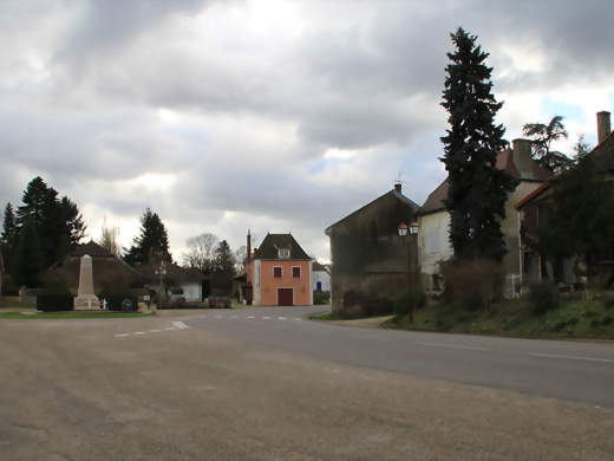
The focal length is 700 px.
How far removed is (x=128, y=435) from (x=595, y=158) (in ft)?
97.3

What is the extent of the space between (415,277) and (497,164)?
870 centimetres

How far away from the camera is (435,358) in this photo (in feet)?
46.6

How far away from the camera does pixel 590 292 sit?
25.0 metres

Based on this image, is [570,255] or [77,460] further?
[570,255]

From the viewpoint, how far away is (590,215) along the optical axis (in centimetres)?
2839

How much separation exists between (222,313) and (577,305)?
30250 millimetres

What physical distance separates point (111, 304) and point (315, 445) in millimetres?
48446

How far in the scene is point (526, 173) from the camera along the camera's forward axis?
1662 inches

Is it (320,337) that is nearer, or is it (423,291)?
(320,337)

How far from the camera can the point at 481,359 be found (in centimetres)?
1367

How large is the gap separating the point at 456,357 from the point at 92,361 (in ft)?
25.2

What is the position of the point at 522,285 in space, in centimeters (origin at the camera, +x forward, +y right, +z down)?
(3086, 950, 242)

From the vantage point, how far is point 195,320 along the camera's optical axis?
36.0 m

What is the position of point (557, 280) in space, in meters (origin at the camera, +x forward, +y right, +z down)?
(32.48, 11.65, 2.33)

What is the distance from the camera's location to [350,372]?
12061 mm

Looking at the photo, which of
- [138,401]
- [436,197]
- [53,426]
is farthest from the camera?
[436,197]

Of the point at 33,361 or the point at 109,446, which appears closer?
the point at 109,446

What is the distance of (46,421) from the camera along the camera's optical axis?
8.19 metres

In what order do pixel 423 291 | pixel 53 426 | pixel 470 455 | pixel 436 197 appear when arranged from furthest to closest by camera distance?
pixel 436 197 → pixel 423 291 → pixel 53 426 → pixel 470 455

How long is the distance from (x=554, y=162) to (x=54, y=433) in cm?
5305

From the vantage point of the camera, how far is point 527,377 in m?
10.9

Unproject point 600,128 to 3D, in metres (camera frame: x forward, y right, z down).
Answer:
(40.13, 16.83, -5.86)
